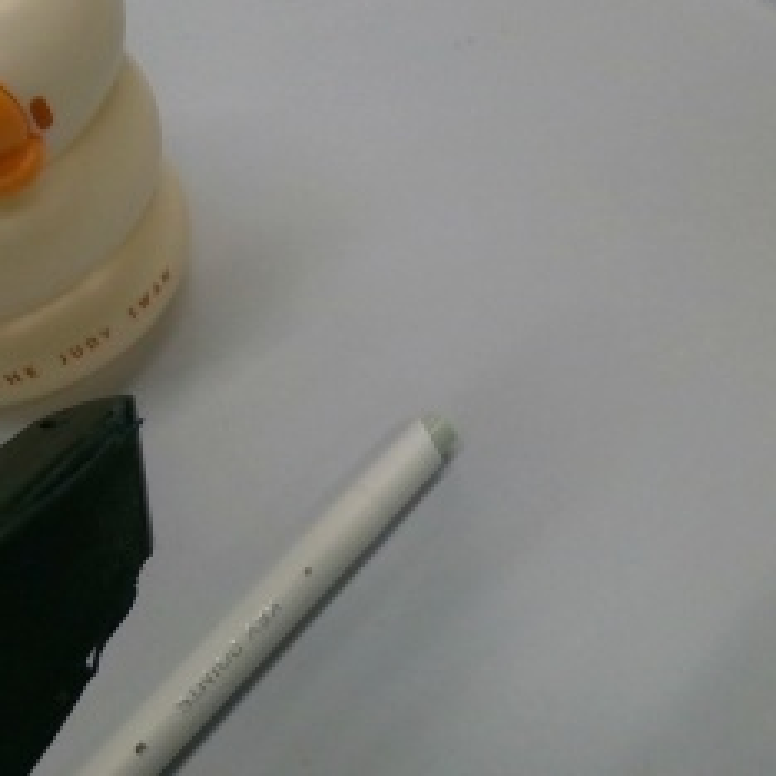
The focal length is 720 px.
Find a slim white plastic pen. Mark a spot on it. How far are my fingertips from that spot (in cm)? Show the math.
Where the fingertips would meet: pixel (470, 419), depth ≈ 11.2 cm
Slim white plastic pen: pixel (283, 591), depth ≈ 16.0 cm
Forward = object depth - fingertip depth = 16.0 - 11.2 = 4.8 cm
Right of the fingertips ≈ -3.7 cm
Down from the fingertips ≈ 4.1 cm
Straight-line distance = √(forward² + right² + down²) = √(4.8² + (-3.7)² + 4.1²) = 7.3 cm
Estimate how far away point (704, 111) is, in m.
0.270
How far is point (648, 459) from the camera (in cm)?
19.2
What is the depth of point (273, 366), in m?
0.203
